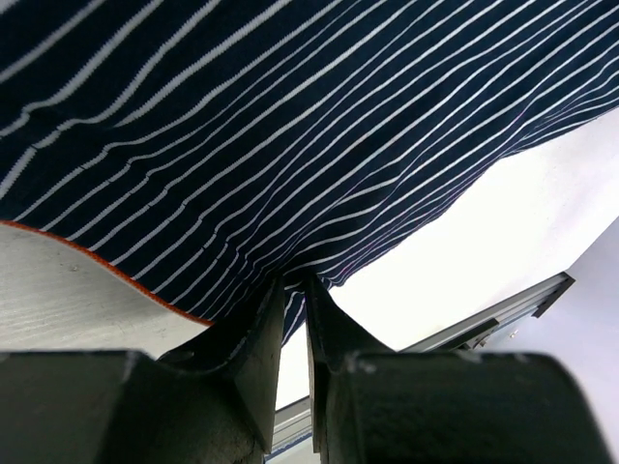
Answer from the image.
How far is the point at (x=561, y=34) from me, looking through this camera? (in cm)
13.7 cm
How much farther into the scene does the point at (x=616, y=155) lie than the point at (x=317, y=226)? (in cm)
17.5 cm
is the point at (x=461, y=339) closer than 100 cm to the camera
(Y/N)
Y
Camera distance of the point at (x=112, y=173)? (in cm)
9.1 cm
